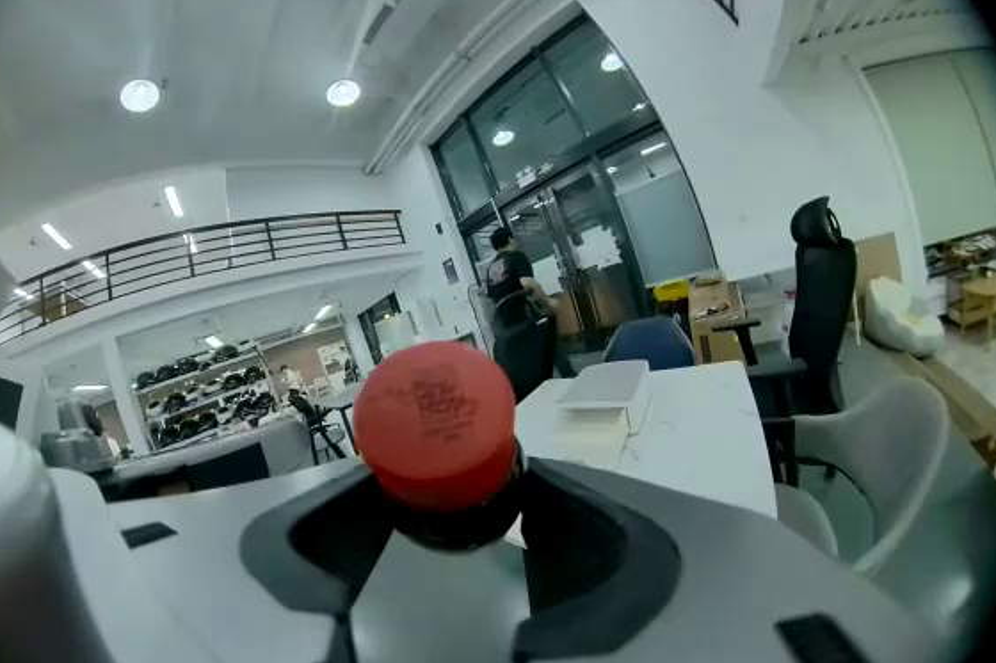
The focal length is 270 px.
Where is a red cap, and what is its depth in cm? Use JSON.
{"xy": [433, 422], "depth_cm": 6.7}
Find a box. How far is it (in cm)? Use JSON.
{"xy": [603, 395], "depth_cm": 59.3}
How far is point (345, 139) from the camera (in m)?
4.526
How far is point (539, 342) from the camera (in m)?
1.217
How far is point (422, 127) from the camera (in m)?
4.218
